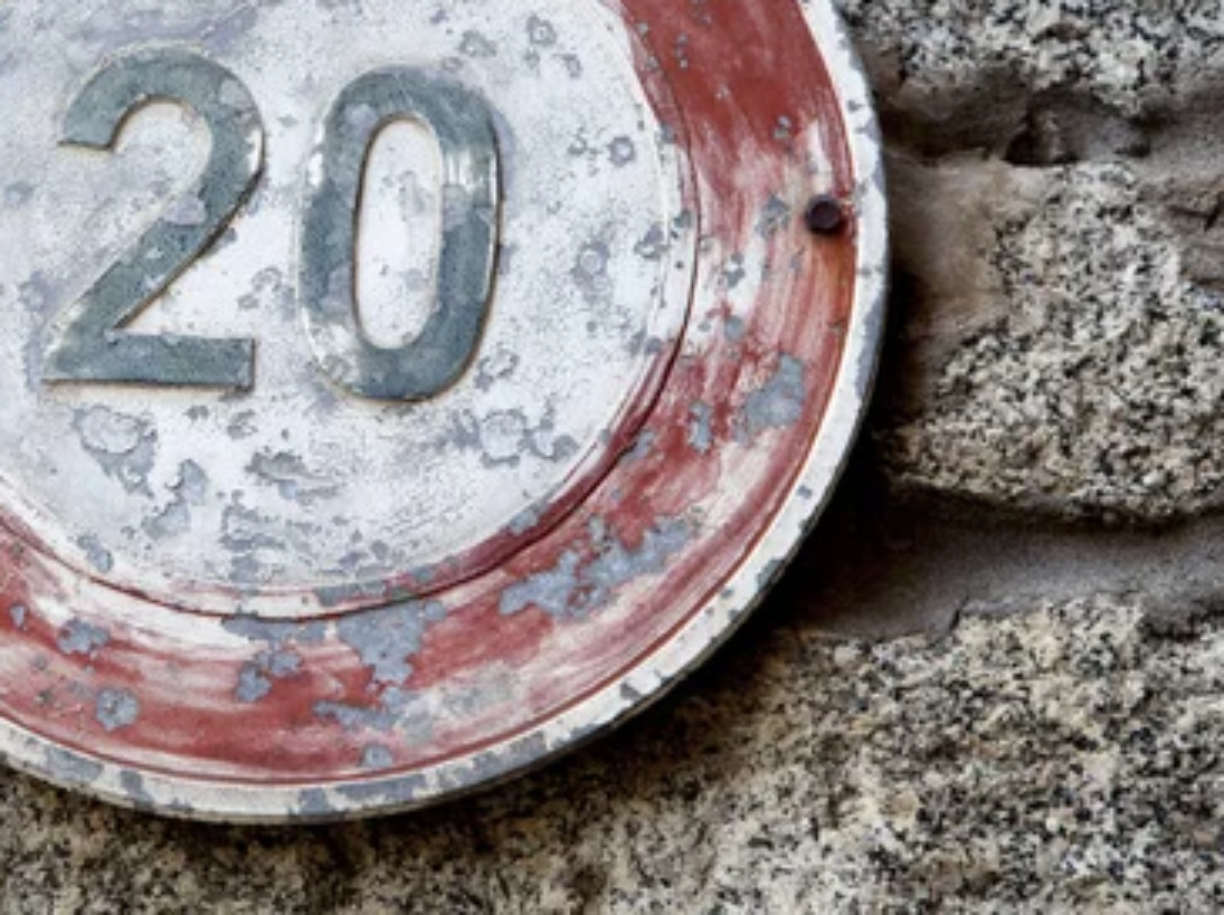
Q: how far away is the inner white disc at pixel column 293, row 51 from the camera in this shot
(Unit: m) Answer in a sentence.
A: The inner white disc at pixel column 293, row 51 sits about 1.23 m away.
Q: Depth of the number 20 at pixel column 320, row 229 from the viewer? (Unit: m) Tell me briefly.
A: Somewhere near 1.21 m.
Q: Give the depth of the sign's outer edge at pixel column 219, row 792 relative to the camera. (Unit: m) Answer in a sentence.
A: The camera is 1.16 m from the sign's outer edge at pixel column 219, row 792.
